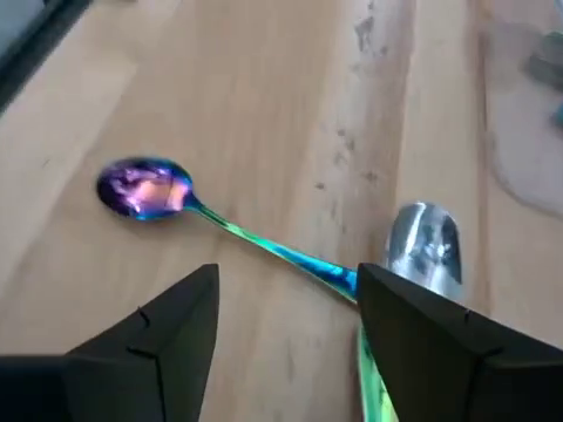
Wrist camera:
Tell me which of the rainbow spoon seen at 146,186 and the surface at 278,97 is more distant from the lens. The surface at 278,97
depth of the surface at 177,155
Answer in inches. 6.3 inches
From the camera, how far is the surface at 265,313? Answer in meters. 0.140 meters
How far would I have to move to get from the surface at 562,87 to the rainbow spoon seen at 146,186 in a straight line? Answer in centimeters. 24.7 centimeters
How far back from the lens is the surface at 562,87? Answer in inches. 9.4 inches
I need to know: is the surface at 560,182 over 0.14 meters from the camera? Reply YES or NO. YES
